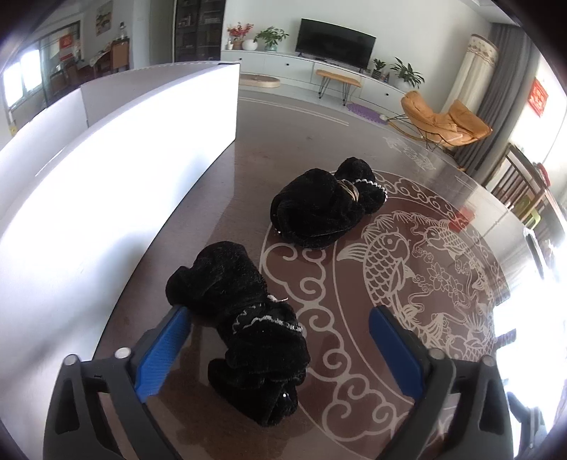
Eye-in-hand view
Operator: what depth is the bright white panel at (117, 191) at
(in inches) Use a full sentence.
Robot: From the lens, the bright white panel at (117, 191) is about 3.8 in away.
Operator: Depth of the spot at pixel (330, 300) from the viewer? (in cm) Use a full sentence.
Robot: From the viewpoint of this photo, the spot at pixel (330, 300) is 14.6 cm away.
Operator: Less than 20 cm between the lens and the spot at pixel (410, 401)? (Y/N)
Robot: Y.
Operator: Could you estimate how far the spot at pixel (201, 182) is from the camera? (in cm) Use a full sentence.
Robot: From the viewpoint of this photo, the spot at pixel (201, 182) is 19.5 cm away.
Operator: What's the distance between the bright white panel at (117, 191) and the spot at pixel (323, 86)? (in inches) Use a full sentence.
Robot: Taking depth into account, the bright white panel at (117, 191) and the spot at pixel (323, 86) are 106.6 in apart.
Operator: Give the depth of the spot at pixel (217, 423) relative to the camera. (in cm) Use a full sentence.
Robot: The distance between the lens and the spot at pixel (217, 423) is 9.0 cm.
